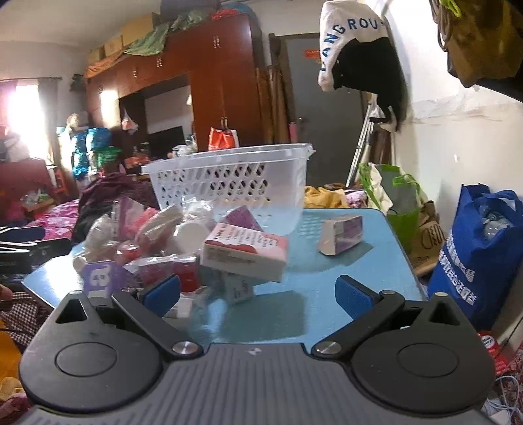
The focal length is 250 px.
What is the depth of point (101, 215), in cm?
100.4
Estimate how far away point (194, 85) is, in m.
2.345
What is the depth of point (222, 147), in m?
2.441
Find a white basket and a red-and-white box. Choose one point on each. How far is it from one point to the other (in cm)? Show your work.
White basket: pixel (264, 179), depth ≈ 32.1 cm
Red-and-white box: pixel (237, 250), depth ≈ 18.7 cm
Offset across the image ≈ 8.0 cm
Depth offset = 32.1 - 18.7 = 13.4 cm
Total distance = sqrt(offset across the image^2 + depth offset^2) = sqrt(8.0^2 + 13.4^2) = 15.6 cm
